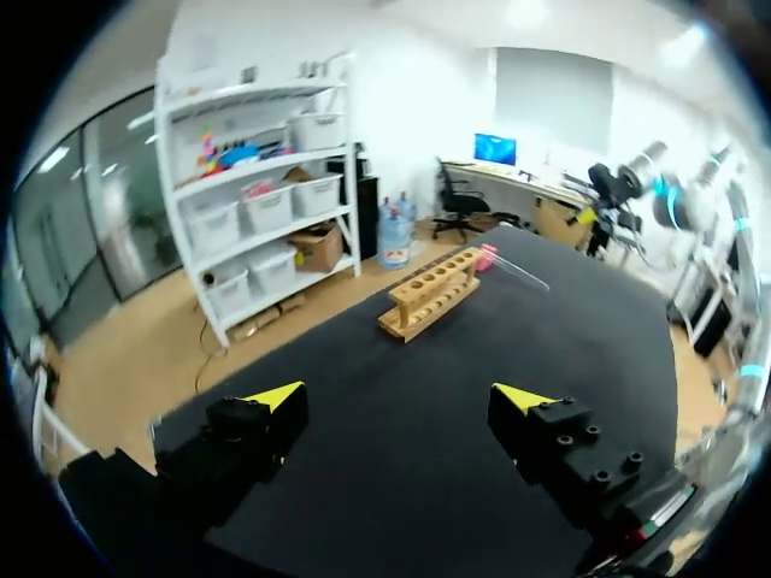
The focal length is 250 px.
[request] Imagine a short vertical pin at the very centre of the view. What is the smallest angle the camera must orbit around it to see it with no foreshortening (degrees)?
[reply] 34°
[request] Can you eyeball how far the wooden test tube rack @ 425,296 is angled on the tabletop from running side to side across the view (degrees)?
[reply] 42°
